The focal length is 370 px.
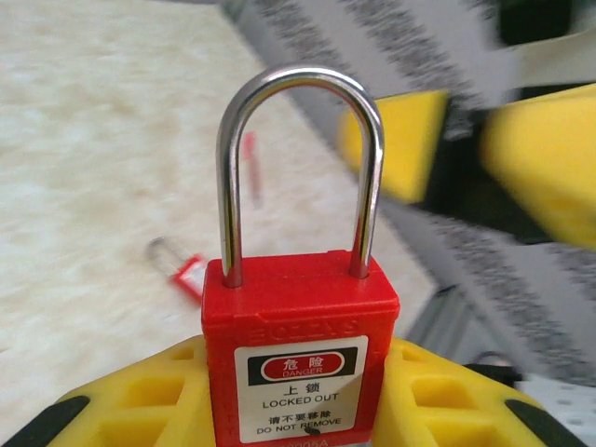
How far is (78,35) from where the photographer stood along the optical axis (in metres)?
0.495

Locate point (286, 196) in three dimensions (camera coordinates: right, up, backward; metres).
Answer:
(-0.008, 0.047, -0.567)

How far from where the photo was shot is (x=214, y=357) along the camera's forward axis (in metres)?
0.069

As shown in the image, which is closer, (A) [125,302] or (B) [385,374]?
(B) [385,374]

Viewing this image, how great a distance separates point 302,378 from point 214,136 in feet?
1.677

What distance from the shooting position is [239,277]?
0.240 ft

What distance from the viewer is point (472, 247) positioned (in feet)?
2.185

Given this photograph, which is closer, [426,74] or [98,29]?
[98,29]

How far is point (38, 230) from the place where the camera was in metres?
0.346

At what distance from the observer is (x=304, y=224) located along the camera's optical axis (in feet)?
1.827

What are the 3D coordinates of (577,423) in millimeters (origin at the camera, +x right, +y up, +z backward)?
(267, -183, -338)

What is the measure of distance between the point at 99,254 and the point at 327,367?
1.161 feet

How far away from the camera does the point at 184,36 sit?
24.74 inches

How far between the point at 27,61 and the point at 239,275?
0.512m

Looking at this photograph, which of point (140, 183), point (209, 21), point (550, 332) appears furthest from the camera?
point (209, 21)

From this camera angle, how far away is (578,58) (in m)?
0.489

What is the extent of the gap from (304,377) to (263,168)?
0.511 metres

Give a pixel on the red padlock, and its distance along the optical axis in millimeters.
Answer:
[300, 354], 72 millimeters
